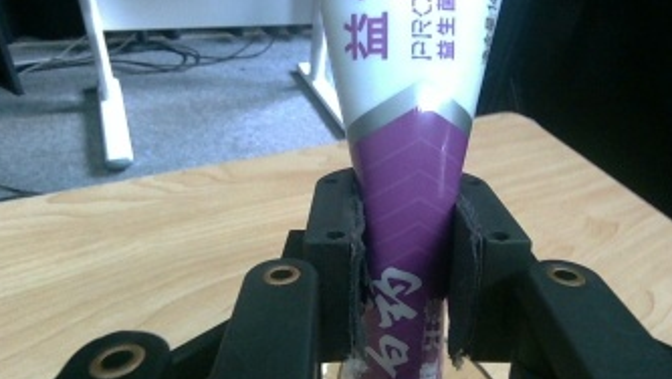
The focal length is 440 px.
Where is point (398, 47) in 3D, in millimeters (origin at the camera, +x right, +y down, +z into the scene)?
(12, -26, 80)

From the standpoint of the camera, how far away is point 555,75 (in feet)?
4.772

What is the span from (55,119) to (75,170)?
0.275m

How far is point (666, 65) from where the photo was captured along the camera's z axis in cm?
110.8

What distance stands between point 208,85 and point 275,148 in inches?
18.04

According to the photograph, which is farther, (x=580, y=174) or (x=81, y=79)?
(x=81, y=79)

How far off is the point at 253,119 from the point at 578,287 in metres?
1.521

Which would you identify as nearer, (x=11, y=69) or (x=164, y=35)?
(x=11, y=69)

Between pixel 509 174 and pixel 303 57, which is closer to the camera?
pixel 509 174

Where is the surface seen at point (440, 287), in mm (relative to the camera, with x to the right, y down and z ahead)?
(22, 21, 91)

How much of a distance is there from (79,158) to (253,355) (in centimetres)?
142.1

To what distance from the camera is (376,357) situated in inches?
3.67

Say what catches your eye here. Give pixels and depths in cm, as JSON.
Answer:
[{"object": "tube", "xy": [410, 144], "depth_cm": 8.4}]

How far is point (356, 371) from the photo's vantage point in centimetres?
9.7

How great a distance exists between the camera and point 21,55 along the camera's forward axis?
1.644 m

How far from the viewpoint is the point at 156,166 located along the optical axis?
1284 mm

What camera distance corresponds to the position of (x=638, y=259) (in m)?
0.345

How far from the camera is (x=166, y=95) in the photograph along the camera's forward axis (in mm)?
1584
